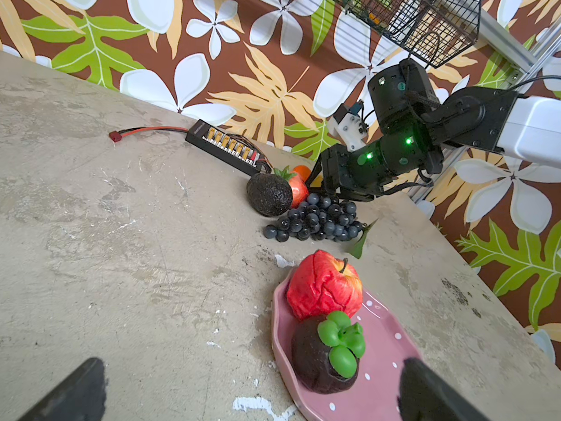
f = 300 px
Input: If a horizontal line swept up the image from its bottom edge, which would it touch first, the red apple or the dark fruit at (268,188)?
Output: the red apple
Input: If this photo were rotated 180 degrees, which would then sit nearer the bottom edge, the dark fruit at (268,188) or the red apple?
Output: the dark fruit
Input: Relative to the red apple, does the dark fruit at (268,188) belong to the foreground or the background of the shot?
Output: the background
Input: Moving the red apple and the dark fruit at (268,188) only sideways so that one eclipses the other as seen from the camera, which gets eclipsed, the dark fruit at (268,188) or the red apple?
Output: the dark fruit
